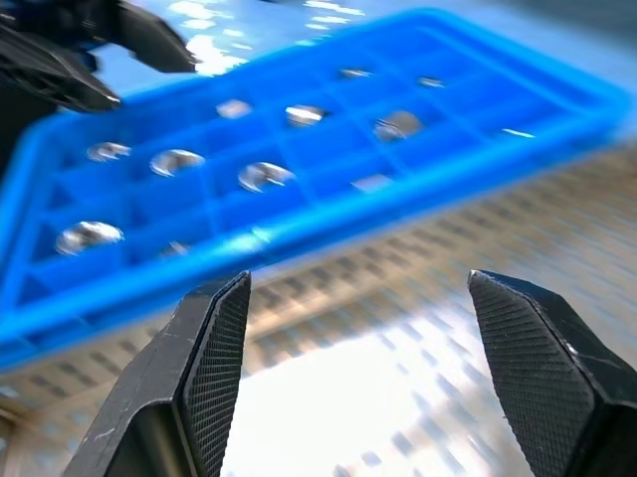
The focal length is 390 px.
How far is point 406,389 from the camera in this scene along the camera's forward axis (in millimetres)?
181

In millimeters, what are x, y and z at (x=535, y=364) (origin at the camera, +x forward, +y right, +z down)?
(73, 42, 24)

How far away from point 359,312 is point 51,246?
196 millimetres

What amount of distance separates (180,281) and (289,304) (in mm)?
62

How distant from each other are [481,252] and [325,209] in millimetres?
97

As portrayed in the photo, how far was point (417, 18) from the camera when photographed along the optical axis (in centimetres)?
34.6

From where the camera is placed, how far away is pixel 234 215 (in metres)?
0.243

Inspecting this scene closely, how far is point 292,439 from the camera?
17.4 cm

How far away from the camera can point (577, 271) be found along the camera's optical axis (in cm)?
20.6

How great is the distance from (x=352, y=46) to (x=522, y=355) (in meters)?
0.333

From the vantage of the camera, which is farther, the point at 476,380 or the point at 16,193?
the point at 16,193

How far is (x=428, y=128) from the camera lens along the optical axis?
25.7 cm

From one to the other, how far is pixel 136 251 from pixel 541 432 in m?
0.222

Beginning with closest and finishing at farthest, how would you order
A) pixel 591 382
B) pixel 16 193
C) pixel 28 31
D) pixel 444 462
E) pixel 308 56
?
pixel 591 382 < pixel 444 462 < pixel 28 31 < pixel 16 193 < pixel 308 56

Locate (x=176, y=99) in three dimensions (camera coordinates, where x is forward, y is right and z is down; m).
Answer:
(0.331, -0.115, -0.117)

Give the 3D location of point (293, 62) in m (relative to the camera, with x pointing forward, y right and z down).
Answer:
(0.342, -0.018, -0.154)

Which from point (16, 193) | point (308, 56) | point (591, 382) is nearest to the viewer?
point (591, 382)

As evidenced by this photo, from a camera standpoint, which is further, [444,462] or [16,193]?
[16,193]

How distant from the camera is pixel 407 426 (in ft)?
0.556

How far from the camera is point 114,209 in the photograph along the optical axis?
0.263 m

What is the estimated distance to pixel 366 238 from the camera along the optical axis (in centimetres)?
20.9

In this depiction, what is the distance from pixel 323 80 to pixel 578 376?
335 millimetres
